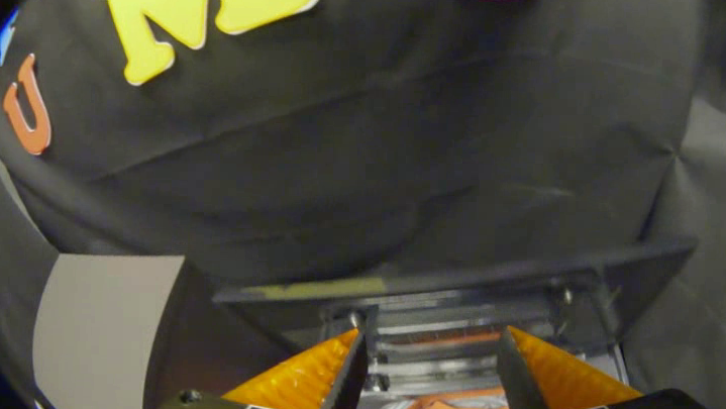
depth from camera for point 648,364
It's about 42.1 cm away.
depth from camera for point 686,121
It's about 30.8 cm away.
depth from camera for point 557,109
It's about 46.4 cm away.
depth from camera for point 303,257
It's about 89.2 cm away.
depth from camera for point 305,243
It's about 83.6 cm away.
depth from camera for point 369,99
It's about 49.4 cm away.
